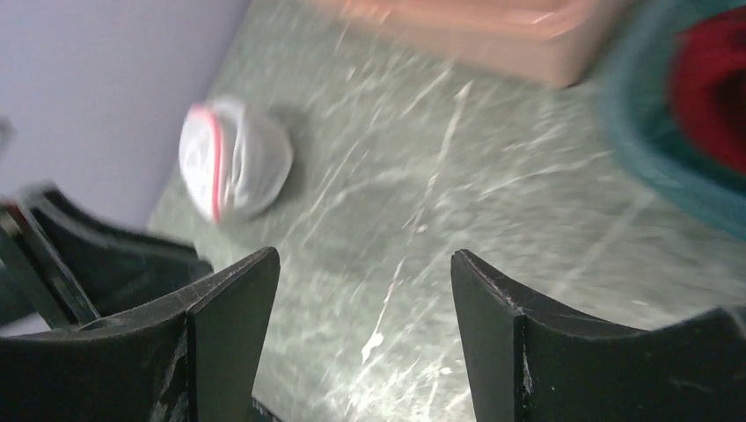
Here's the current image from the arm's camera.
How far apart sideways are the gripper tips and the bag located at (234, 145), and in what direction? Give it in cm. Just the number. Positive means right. -17.1
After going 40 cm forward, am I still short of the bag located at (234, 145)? No.
